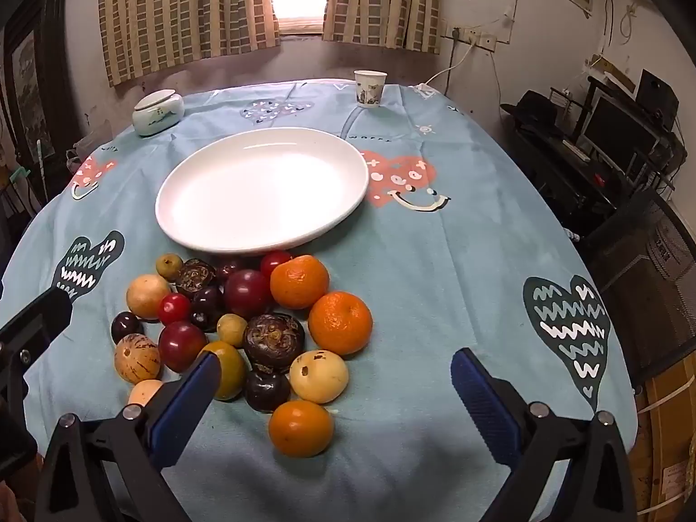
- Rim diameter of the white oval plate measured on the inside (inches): 9.7
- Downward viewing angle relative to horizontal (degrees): 50
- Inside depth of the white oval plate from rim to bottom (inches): 1.1
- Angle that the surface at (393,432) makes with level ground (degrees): 0
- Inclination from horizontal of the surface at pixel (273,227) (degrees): 1
